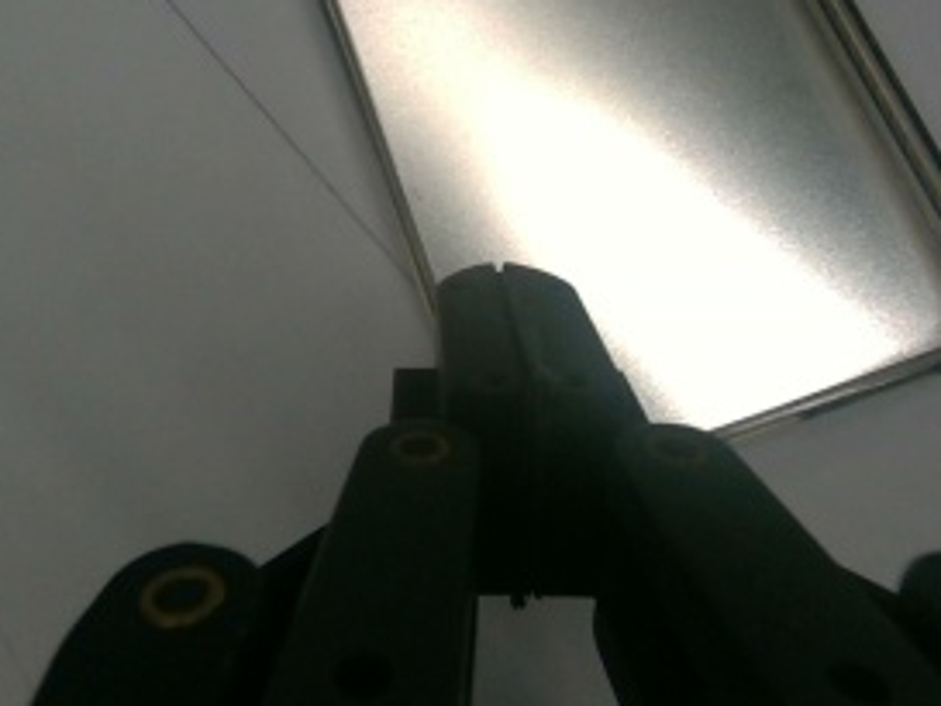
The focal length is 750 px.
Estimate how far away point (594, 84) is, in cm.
13.1
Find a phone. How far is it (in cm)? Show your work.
Position in the image: (646, 125)
Opposite edges: (398, 202), (869, 35)
Apparent size = sqrt((869 - 398)^2 + (202 - 35)^2) = 500 px
Physical size: about 8.4 cm
Distance from the camera = focal length * physical size / apparent size = 750 * 8.4 / 500 = 12.6 cm
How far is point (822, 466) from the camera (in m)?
0.112
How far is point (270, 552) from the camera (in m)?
0.122
